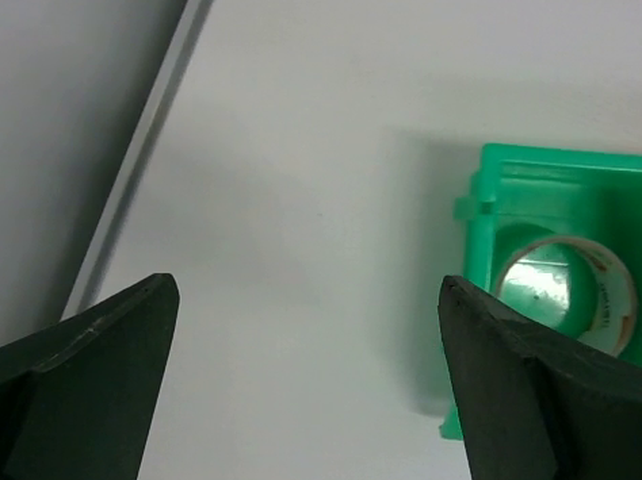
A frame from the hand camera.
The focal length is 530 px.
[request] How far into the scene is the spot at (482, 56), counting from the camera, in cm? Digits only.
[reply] 35.3
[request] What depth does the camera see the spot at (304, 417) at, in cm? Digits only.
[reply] 37.1
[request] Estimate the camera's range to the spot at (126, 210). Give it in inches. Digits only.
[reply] 15.1
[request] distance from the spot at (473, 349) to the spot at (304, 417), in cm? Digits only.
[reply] 27.7
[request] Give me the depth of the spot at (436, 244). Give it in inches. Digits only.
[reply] 14.1
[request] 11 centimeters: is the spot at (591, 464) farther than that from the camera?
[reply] No.
